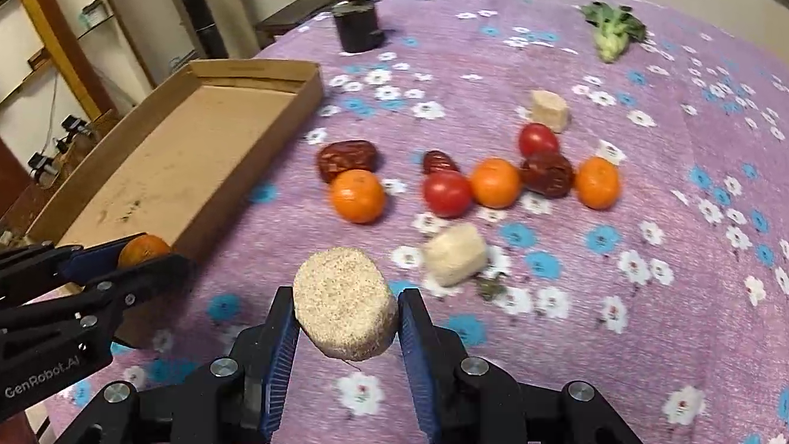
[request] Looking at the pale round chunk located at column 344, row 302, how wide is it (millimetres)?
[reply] roughly 28 millimetres
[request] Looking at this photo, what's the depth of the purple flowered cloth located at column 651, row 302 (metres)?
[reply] It's about 0.152 metres away.
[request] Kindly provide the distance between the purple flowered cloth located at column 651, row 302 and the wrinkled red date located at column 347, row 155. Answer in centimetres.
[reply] approx 22.8 centimetres
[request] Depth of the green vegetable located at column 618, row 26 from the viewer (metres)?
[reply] 0.315 metres or so.
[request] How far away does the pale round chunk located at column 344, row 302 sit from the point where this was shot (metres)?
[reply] The depth is 0.103 metres.
